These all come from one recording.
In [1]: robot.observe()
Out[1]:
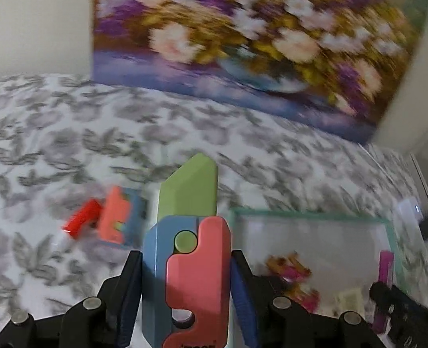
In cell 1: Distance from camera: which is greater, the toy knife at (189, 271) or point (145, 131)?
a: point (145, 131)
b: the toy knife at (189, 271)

a

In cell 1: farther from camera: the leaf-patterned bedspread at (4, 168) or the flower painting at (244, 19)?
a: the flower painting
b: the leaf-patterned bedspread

a

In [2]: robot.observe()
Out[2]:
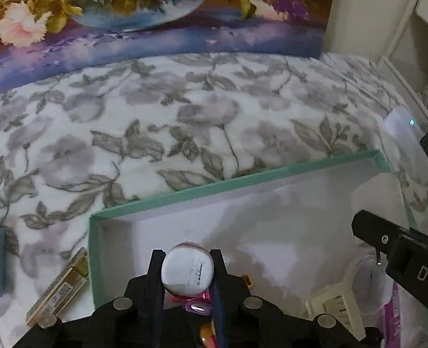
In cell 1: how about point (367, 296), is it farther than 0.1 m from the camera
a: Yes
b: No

a

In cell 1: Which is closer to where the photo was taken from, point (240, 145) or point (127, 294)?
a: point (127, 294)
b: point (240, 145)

a

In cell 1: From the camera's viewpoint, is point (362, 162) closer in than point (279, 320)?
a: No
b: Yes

a

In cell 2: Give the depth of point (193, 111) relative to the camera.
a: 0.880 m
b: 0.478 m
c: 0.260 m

c

